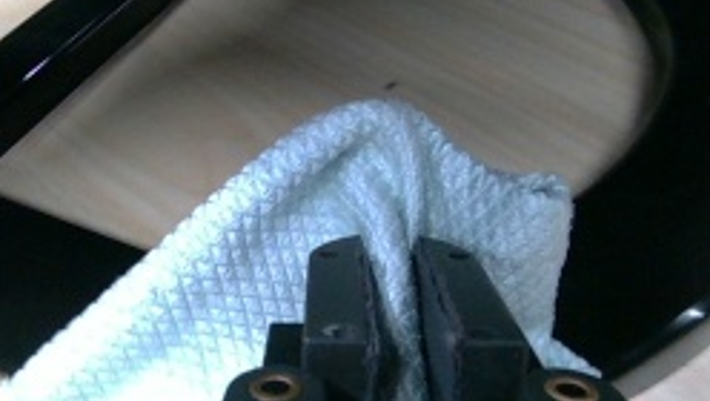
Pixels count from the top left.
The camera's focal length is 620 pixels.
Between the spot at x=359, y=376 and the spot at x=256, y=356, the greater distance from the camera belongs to the spot at x=256, y=356.
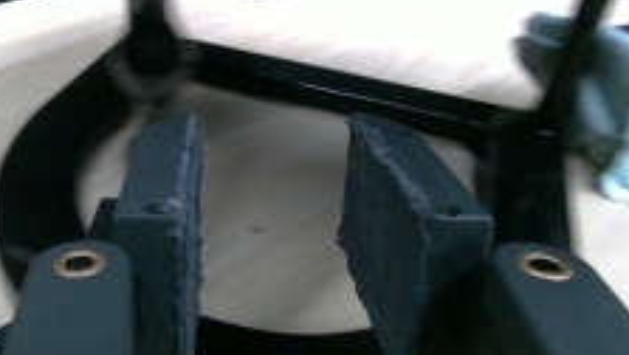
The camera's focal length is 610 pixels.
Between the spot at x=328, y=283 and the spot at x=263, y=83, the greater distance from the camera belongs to the spot at x=263, y=83.
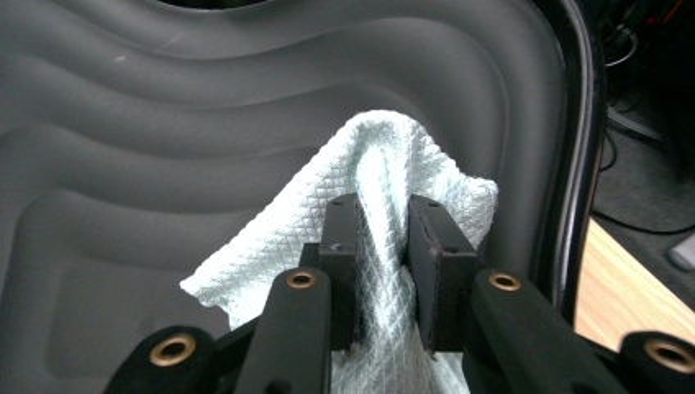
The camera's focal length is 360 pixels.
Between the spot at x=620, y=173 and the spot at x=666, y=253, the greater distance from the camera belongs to the spot at x=620, y=173.
